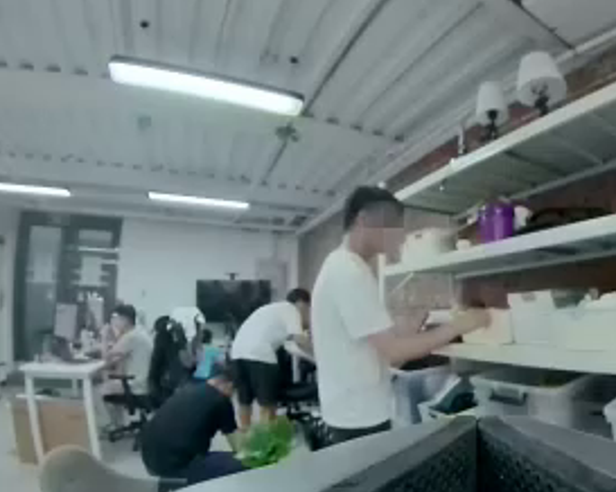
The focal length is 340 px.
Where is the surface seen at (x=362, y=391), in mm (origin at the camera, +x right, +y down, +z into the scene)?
(163, 515, 1169)

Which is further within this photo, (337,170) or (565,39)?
(337,170)

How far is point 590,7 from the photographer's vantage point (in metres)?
1.012

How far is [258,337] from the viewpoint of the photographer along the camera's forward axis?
118.76 inches

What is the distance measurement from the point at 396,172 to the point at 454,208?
1383 mm

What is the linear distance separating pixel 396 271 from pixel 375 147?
1.978 metres

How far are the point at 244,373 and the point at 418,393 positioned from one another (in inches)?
71.85

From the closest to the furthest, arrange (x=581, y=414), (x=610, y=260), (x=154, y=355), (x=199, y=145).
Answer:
(x=581, y=414) < (x=610, y=260) < (x=154, y=355) < (x=199, y=145)

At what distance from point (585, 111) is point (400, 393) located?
1.508 meters

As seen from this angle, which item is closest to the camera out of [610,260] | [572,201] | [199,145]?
[610,260]

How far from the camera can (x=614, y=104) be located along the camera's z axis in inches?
29.22

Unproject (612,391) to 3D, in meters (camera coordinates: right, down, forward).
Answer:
(1.157, 0.628, 0.925)

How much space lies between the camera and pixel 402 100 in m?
2.744

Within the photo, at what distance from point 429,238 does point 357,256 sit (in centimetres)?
52.0

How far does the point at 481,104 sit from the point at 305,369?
139.16 inches

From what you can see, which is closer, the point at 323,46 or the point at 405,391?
the point at 405,391

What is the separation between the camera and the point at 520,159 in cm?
127.0

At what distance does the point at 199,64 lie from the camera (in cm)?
255.8

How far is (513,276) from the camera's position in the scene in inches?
69.88

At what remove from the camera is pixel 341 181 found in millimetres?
4815

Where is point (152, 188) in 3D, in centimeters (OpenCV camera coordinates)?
(-203.6, -71.7, 469.4)

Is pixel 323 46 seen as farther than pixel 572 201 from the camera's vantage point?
Yes

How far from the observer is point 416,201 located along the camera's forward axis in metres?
2.018
